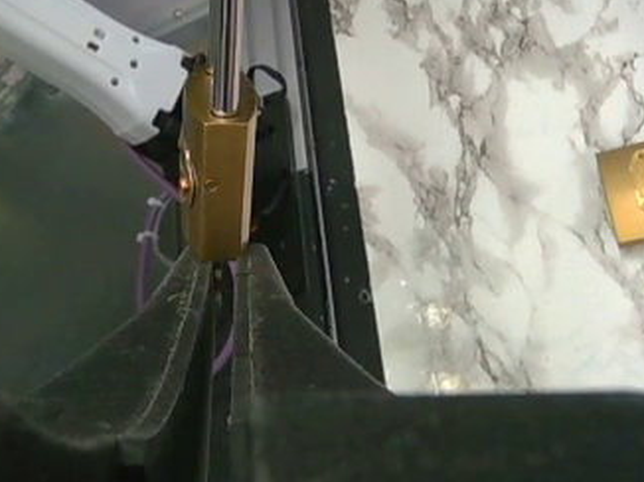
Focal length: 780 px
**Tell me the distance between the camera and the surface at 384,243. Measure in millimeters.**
579 millimeters.

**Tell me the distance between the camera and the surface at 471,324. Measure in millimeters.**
522 millimeters.

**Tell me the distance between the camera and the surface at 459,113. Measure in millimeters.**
597 millimeters.

